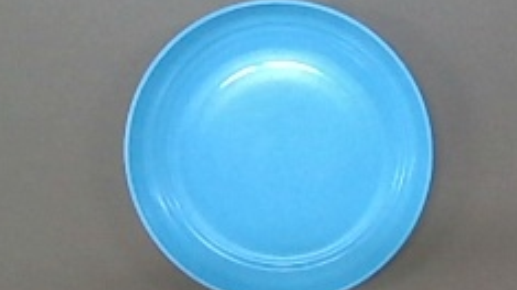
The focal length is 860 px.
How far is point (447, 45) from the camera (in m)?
0.559
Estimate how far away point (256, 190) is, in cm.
56.9
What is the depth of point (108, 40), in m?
0.557
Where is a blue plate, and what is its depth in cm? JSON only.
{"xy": [278, 137], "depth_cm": 56.5}
